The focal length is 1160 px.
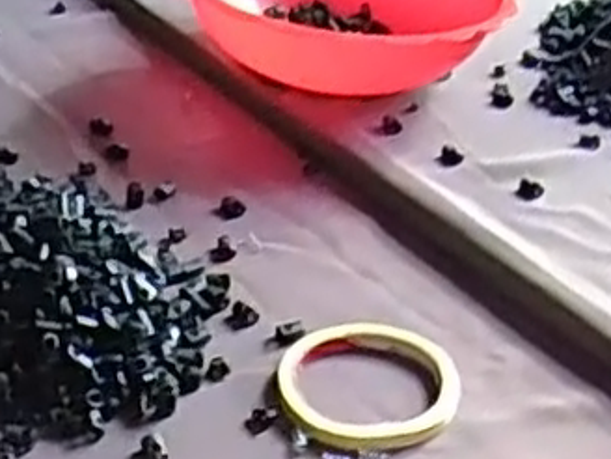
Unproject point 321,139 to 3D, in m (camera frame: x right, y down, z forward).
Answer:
(0.011, -0.061, 0.798)

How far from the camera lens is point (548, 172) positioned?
797mm

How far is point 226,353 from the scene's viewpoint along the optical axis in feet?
2.01

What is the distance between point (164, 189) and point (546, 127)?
298 mm

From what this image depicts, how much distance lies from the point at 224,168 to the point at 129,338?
9.09 inches

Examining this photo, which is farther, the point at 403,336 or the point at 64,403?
the point at 403,336

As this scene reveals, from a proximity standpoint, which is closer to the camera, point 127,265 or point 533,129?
point 127,265

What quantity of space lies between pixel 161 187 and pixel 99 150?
0.237 feet

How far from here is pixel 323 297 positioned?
0.67m

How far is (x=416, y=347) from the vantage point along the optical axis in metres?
0.63

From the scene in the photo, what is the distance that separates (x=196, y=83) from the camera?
0.89 metres

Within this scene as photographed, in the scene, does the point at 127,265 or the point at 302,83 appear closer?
the point at 127,265

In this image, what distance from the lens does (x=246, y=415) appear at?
1.873ft

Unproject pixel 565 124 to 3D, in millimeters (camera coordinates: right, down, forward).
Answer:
(193, -78, 880)

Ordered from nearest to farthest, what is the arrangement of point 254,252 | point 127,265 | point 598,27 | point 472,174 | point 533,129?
1. point 127,265
2. point 254,252
3. point 472,174
4. point 533,129
5. point 598,27

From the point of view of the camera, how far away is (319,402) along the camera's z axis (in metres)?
0.59

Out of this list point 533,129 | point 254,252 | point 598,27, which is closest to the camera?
point 254,252

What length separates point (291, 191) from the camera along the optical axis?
2.539 feet

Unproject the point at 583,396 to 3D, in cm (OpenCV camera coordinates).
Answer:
(14.8, 8.9, 61.8)

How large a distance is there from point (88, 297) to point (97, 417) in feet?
0.22

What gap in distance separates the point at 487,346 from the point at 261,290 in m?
0.13

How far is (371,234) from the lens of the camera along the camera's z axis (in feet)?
2.40

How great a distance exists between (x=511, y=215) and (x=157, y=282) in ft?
0.79
